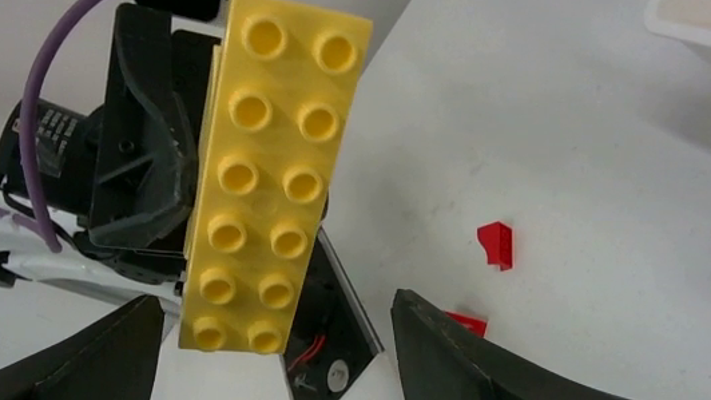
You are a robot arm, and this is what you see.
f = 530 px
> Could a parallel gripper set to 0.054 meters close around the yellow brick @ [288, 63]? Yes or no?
Yes.
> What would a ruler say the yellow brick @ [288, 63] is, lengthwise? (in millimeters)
93 millimeters.
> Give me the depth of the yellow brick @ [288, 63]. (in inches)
4.6 inches.
